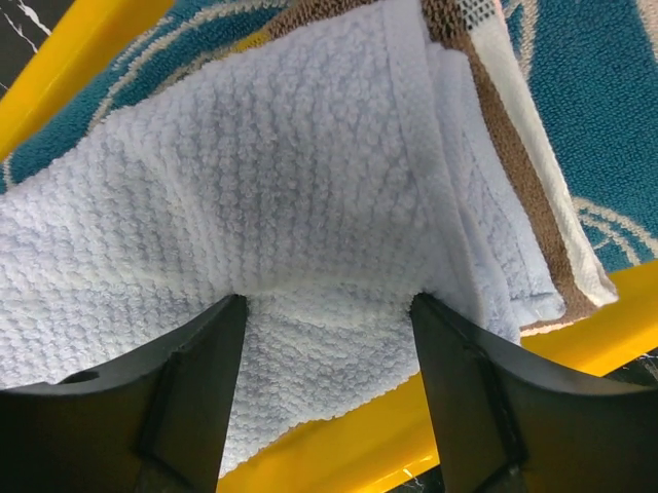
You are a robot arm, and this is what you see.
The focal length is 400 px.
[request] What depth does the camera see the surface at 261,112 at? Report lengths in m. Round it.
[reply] 0.11 metres
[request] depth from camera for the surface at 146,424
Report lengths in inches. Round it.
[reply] 3 inches
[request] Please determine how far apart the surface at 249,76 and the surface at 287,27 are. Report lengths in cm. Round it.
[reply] 2 centimetres
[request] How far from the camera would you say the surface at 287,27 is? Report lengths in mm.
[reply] 119 millimetres
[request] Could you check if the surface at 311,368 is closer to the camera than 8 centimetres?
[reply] nope
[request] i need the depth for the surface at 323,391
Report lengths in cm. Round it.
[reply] 16 centimetres
